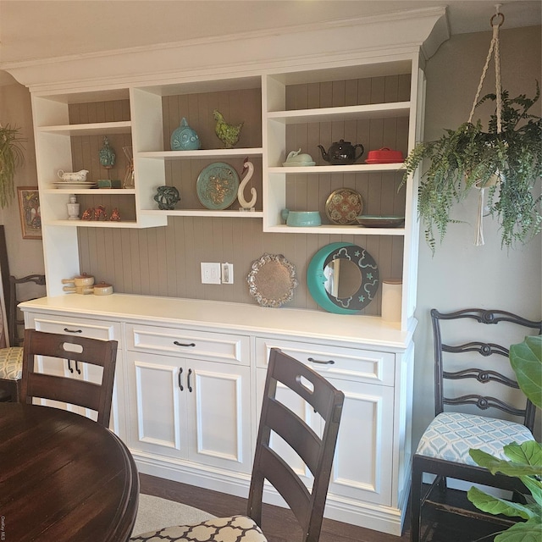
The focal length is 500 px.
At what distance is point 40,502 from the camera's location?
130cm

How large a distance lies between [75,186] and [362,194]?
5.82 ft

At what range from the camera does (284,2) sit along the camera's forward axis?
6.70ft

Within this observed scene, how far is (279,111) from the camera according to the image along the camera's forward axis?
2568mm

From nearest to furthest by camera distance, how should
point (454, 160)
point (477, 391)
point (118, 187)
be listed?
point (454, 160) < point (477, 391) < point (118, 187)

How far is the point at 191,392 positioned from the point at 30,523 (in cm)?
148

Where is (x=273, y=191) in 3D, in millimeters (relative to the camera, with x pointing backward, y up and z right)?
(-2670, 423, 16)

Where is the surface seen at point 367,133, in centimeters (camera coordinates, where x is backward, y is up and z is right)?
(-262, 72, 51)

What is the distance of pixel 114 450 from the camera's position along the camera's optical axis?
156cm

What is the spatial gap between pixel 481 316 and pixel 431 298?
0.26 meters

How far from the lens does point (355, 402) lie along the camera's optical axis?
236cm

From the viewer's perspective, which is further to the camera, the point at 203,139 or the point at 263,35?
the point at 203,139

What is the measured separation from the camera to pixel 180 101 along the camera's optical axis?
2982 millimetres

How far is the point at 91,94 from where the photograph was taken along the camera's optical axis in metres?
2.97

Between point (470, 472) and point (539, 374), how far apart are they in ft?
2.35

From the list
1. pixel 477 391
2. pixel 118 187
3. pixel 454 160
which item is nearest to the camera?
pixel 454 160

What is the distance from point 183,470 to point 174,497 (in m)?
0.16

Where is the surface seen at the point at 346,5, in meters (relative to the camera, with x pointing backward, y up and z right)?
(-2.07, 1.10, 0.31)

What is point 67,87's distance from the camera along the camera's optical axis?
2.91 metres

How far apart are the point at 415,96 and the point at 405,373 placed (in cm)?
127

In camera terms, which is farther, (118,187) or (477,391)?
(118,187)

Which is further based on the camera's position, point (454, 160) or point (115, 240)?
point (115, 240)

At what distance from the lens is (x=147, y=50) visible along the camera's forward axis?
262 centimetres
